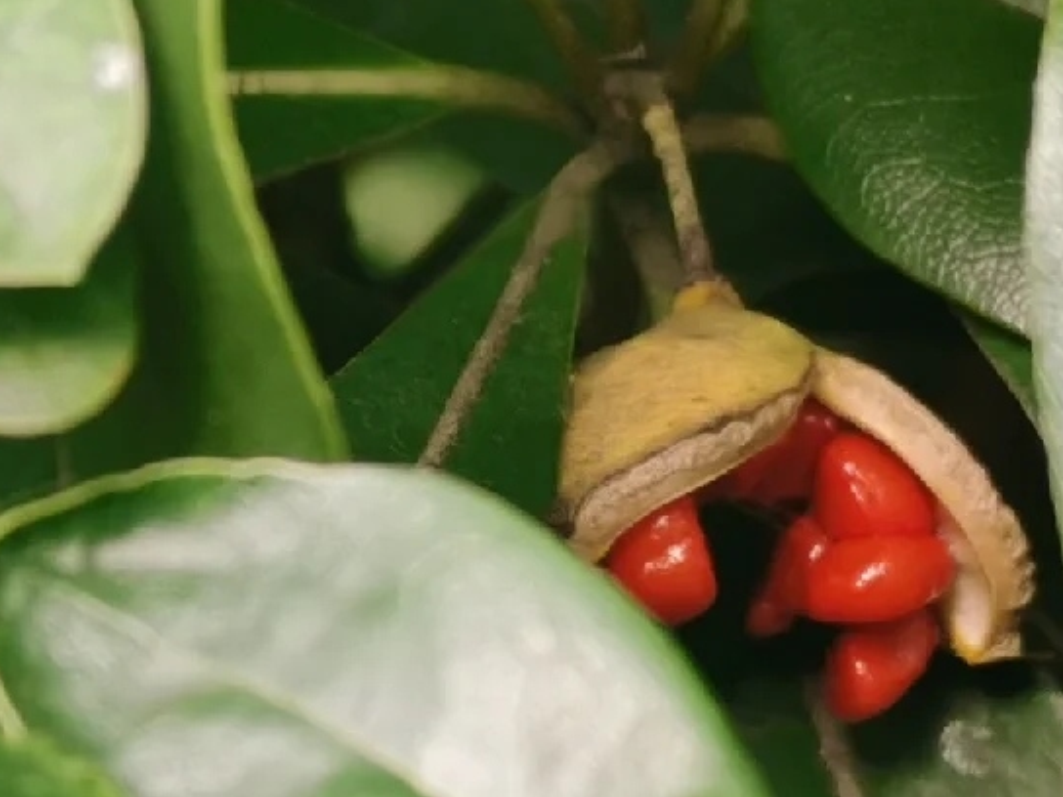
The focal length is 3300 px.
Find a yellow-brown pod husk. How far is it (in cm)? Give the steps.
Pixel: (958, 503)
Endpoints: (835, 352), (1019, 651)
Size in the image = √((1019 - 835)² + (651 - 352)²) = 351 px
Real size ≈ 1.3 cm
Depth = focal length · real size / size in the image = 3300 · 1.3 / 351 = 12.2 cm
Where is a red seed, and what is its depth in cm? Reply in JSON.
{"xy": [876, 579], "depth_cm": 12.0}
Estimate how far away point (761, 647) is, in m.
0.130
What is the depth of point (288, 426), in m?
0.098
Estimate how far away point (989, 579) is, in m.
0.122
